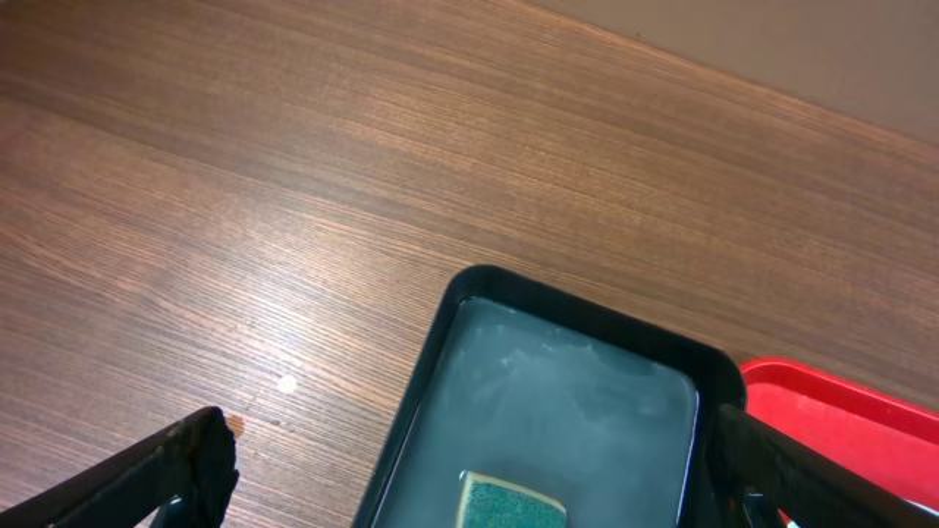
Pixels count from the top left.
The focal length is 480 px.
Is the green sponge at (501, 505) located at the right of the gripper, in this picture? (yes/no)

Yes

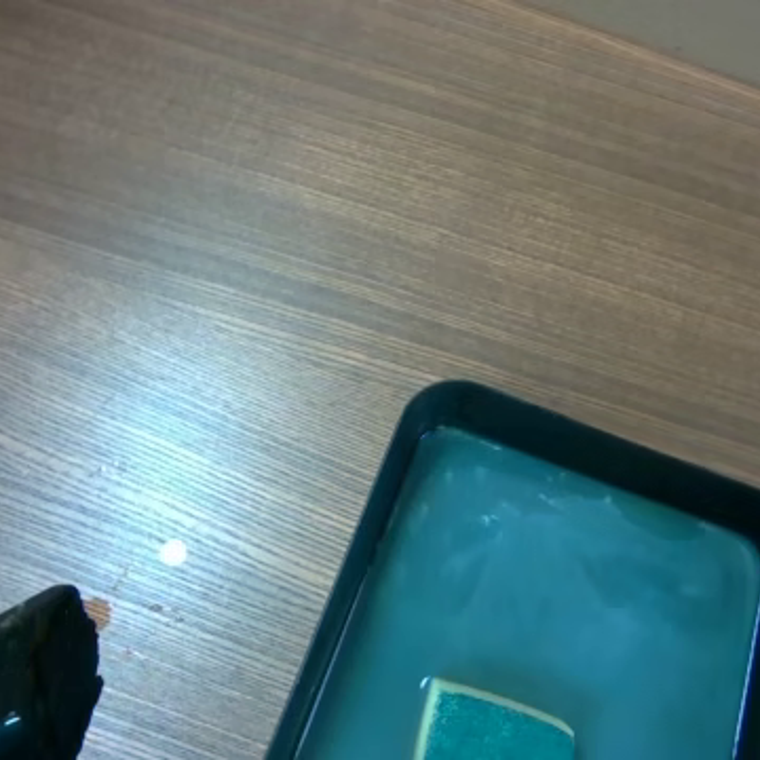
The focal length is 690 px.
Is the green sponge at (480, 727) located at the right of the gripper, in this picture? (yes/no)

Yes

